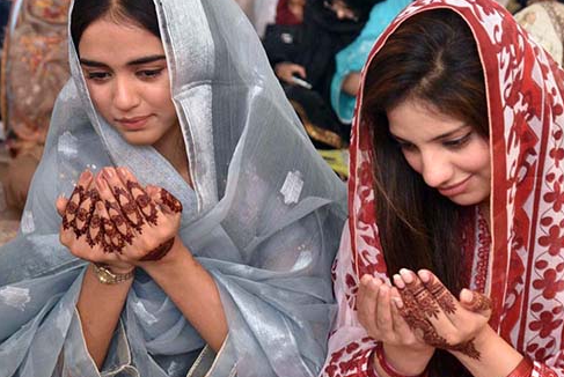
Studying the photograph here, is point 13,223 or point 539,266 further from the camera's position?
point 13,223

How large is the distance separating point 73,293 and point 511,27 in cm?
87

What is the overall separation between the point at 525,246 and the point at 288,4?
5332mm

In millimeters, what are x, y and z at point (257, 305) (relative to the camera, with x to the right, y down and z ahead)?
(-42, 203, 1870)

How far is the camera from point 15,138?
178 inches

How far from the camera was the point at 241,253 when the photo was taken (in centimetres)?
196

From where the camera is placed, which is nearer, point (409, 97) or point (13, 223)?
point (409, 97)

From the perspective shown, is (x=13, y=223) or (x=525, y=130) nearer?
(x=525, y=130)

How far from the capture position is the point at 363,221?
1795 mm

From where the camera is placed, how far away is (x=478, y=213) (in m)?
1.81

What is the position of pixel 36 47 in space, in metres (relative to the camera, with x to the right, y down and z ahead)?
(-0.98, -0.56, 4.42)

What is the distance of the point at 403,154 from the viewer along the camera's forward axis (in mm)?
1793

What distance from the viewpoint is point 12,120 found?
4555 mm

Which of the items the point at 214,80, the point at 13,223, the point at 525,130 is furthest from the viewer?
the point at 13,223

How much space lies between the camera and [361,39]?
5.22 m

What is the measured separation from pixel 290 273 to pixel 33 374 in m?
0.48

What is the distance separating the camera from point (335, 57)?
18.1 ft

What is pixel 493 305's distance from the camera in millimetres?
1659

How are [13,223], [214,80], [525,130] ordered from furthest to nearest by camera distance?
[13,223] > [214,80] > [525,130]

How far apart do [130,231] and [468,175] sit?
0.53m

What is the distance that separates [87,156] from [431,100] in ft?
2.35

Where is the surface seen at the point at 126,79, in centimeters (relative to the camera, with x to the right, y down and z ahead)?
(-27, -19, 189)

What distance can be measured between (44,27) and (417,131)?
3032 millimetres
